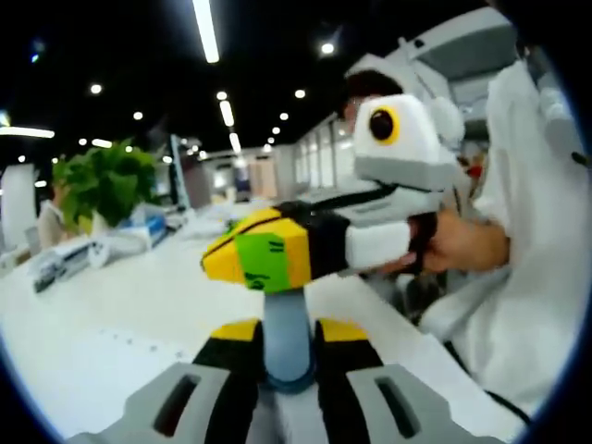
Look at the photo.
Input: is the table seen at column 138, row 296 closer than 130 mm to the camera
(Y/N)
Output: N.
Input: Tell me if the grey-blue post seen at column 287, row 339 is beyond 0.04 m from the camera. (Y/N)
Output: Y.
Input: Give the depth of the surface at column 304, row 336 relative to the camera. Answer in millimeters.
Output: 77 mm.
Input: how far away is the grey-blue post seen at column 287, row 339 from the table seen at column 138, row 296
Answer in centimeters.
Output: 20.3 cm.
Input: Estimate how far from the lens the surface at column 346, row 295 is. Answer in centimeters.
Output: 17.4 cm.
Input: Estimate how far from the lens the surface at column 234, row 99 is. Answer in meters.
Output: 3.292 m.
